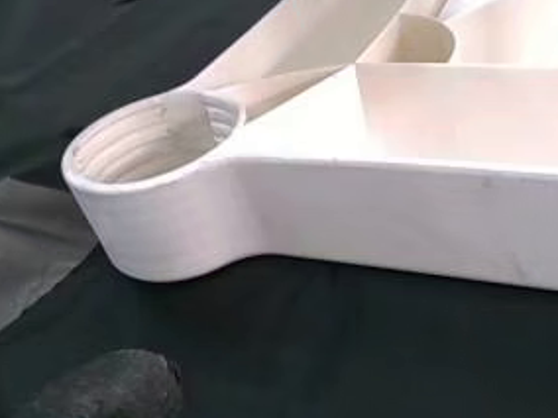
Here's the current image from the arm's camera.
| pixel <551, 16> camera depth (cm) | 28.1 |
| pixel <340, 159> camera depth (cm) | 19.9 |
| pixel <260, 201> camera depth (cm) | 22.5 |
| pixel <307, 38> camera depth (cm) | 30.3 |
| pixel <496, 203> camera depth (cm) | 18.3 |
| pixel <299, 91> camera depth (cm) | 26.3 |
